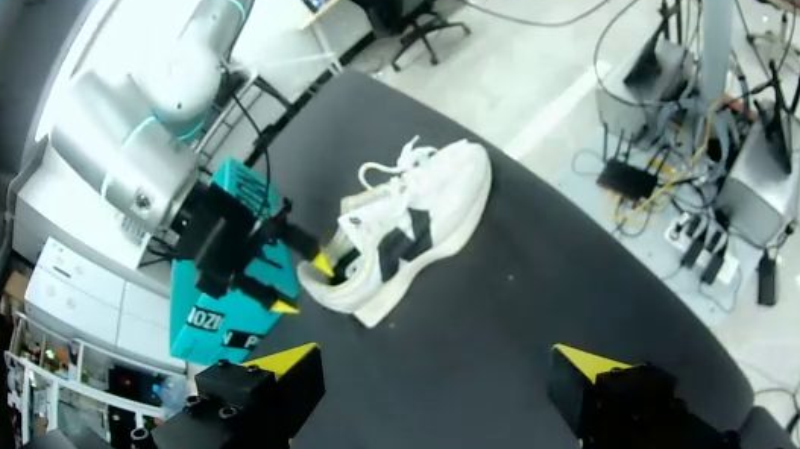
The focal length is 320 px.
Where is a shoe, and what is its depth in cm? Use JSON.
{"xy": [412, 220], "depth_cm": 37.7}
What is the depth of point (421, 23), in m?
2.249
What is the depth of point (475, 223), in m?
0.400
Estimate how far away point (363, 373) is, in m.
0.392
